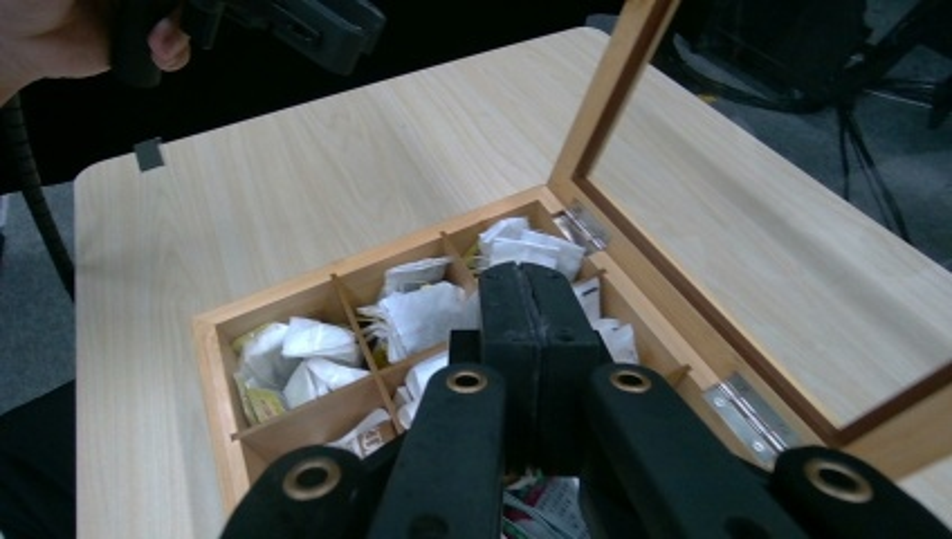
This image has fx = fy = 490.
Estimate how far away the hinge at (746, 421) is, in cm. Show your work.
Real size ≈ 2.1 cm
Opposite edges: (734, 433), (767, 403)
Size in pixels = √((767 - 734)² + (433 - 403)²) = 45 px
Depth = focal length · real size / size in pixels = 490 · 2.1 / 45 = 22.9 cm
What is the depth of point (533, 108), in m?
0.51
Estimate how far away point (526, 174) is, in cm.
44.5
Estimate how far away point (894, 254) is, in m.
0.19
